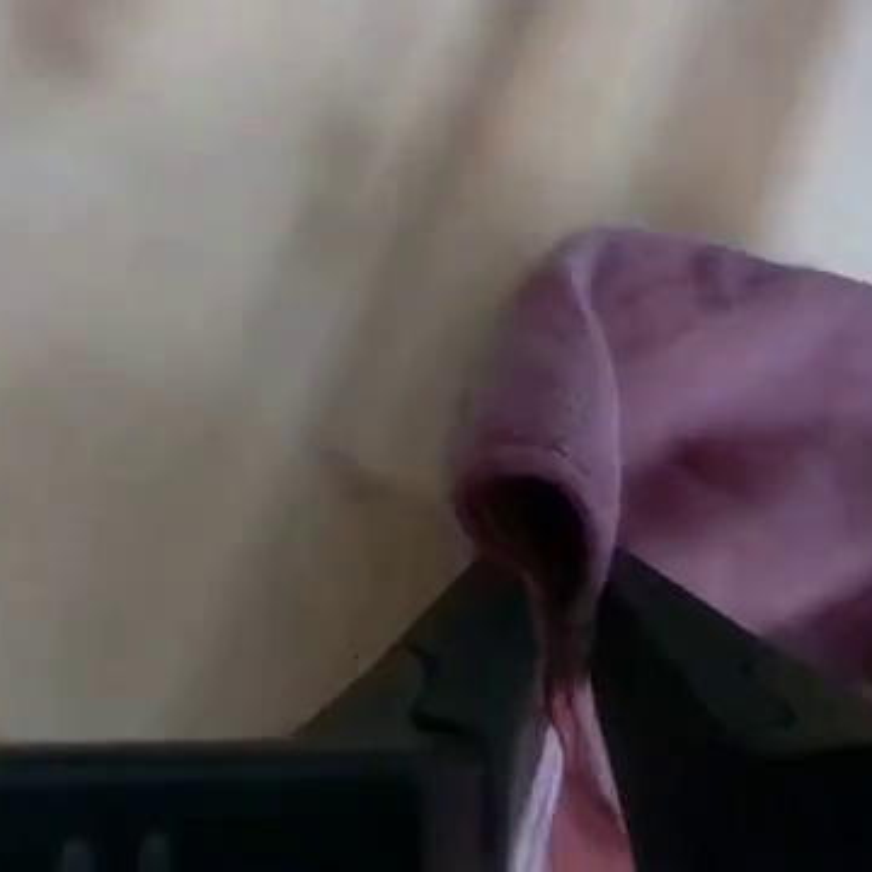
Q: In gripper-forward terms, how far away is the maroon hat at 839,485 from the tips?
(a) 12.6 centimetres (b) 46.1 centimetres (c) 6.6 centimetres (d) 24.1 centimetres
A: c
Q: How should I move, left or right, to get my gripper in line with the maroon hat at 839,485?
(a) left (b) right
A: b
